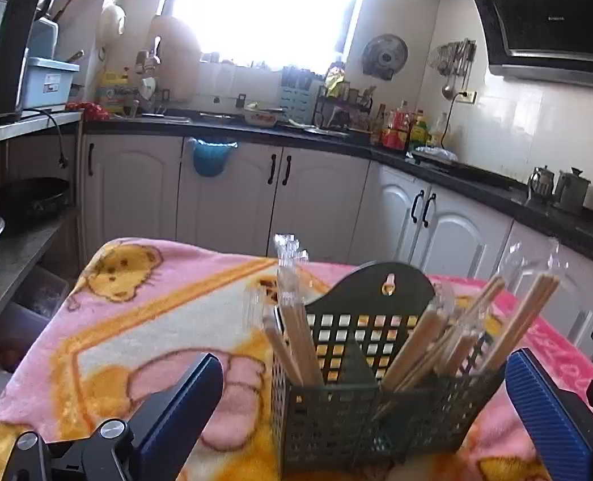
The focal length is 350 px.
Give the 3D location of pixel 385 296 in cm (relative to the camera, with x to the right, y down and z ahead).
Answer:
(7.0, 4.4, 26.8)

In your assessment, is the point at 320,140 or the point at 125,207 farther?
the point at 320,140

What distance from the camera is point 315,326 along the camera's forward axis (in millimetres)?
265

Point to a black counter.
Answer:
(473, 175)

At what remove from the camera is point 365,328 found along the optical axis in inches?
10.80

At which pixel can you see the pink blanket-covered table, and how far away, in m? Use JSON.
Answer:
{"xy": [132, 355], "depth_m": 0.338}

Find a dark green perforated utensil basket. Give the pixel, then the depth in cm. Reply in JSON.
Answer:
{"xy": [359, 411], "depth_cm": 21.6}

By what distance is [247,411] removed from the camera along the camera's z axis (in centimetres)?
29.6

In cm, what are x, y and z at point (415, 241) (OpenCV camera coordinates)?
(43.8, -0.1, 124.0)

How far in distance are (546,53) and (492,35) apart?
327 mm

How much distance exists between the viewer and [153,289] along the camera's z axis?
0.47 metres

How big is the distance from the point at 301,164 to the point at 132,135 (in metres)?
0.71

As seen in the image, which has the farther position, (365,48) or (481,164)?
(365,48)

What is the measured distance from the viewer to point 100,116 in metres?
1.12

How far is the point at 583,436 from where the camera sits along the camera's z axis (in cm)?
4.8

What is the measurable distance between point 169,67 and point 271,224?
39.58 inches

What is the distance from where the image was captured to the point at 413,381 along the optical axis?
22.4cm

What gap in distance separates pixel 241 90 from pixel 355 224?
962 mm

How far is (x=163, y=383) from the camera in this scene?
0.31 m

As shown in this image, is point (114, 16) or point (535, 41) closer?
point (535, 41)
